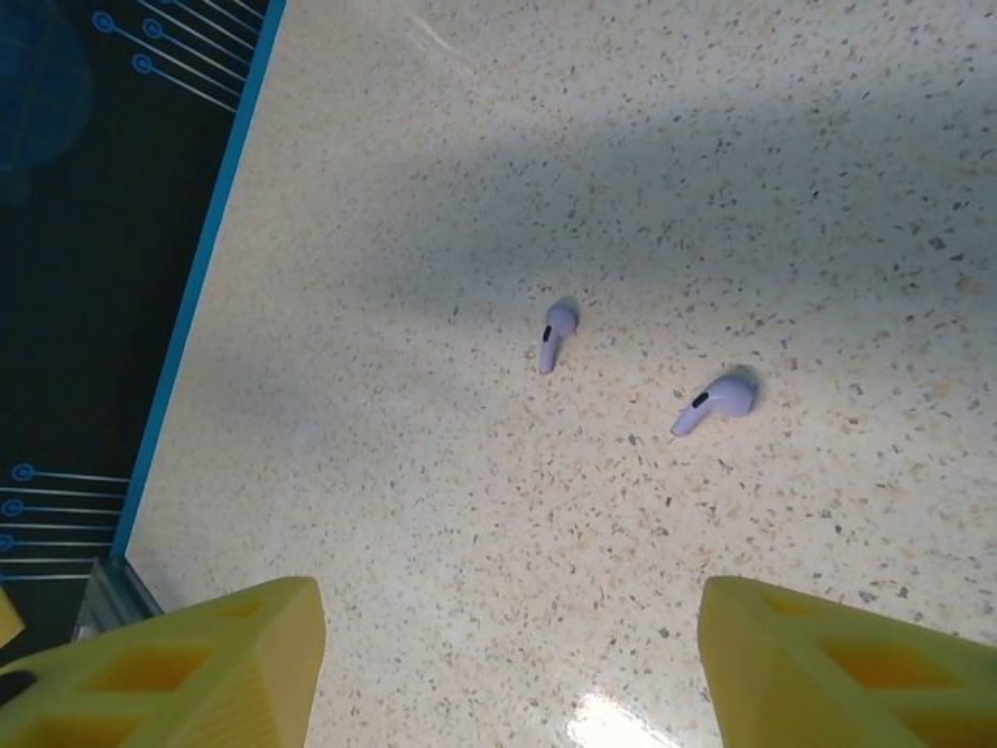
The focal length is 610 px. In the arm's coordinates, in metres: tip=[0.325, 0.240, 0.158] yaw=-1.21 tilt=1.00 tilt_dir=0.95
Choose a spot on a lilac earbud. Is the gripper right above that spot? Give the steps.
Lilac earbud: at (556, 334)
Going straight down, the gripper lands at: (804, 591)
Gap right in the image ≈ -0.087 m
Gap up in the image ≈ 0.111 m
Image right, in the arm's axes = (cos(yaw), sin(yaw)) = (cos(-1.21), sin(-1.21)) = (0.353, -0.936)
Image up, in the arm's axes = (-sin(yaw), cos(yaw)) = (0.936, 0.353)
Move = gap right * image right + gap up * image up = -0.087 * (0.353, -0.936) + 0.111 * (0.936, 0.353) = (0.073, 0.121) m
New position = tip + move = (0.325, 0.240) + (0.073, 0.121) = (0.398, 0.361) m
Distance to move = sqrt(0.073^2 + 0.121^2) = 0.141 m
Lined up (within 0.02 m)? 0.141 >= 0.02, so no
